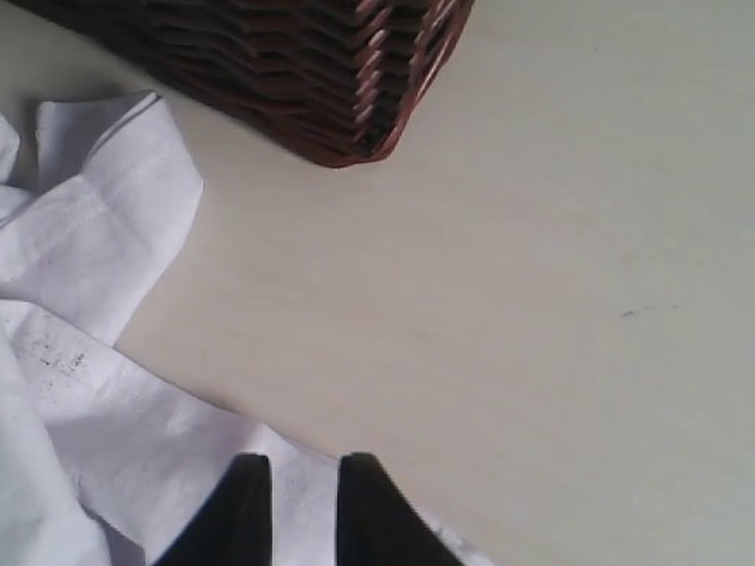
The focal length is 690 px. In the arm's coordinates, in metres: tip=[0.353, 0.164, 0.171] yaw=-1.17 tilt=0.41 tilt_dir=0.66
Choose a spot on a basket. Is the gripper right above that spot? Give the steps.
Basket: pixel (329, 76)
Spot straight below the gripper: (341, 403)
Gap right in the picture ~ -0.004 m
Gap up in the picture ~ 0.117 m
Picture right, in the arm's axes = (cos(yaw), sin(yaw)) = (cos(-1.17), sin(-1.17)) = (0.390, -0.921)
Picture up, in the arm's axes = (-sin(yaw), cos(yaw)) = (0.921, 0.390)
Move = gap right * picture right + gap up * picture up = -0.004 * (0.390, -0.921) + 0.117 * (0.921, 0.390) = (0.106, 0.049) m
Target = tip + move = (0.353, 0.164) + (0.106, 0.049) = (0.459, 0.213) m
Distance to move = sqrt(0.106**2 + 0.049**2) = 0.117 m
Lined up (within 0.02 m)? 0.117 >= 0.02, so no
